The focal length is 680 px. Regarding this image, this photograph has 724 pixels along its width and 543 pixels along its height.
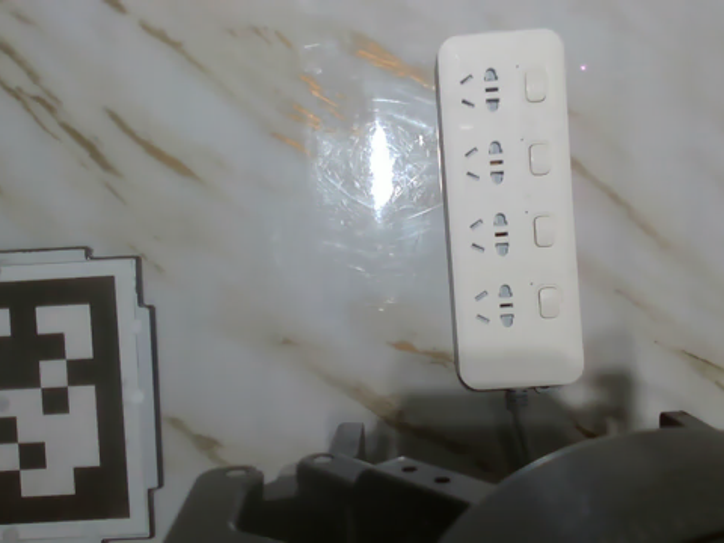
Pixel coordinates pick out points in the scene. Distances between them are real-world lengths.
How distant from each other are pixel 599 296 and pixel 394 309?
0.129 metres

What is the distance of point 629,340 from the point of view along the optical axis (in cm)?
42.2

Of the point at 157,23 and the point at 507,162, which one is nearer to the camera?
the point at 507,162

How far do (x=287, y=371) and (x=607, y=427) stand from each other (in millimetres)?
204

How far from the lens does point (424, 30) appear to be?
1.399 ft

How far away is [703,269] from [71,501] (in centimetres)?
41.9

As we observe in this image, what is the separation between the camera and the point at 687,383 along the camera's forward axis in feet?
1.378

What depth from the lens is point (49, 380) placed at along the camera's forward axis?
0.433m

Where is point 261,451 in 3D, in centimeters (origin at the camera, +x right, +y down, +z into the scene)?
(-6.3, 11.4, 43.3)

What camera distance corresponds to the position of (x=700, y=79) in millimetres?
419

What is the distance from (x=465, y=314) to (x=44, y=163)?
27.7 cm

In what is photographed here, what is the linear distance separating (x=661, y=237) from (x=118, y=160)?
1.126 feet

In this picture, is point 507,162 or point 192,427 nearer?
point 507,162

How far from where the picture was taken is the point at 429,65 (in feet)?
1.400

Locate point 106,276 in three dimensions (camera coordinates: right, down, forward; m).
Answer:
(-0.159, 0.003, 0.434)

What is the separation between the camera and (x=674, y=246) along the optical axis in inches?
16.55

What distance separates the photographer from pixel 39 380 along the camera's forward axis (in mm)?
433

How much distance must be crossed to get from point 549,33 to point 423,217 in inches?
5.21

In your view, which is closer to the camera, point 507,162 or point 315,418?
point 507,162

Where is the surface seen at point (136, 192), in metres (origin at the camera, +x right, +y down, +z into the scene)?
(-0.141, -0.050, 0.436)

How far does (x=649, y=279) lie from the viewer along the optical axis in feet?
1.382
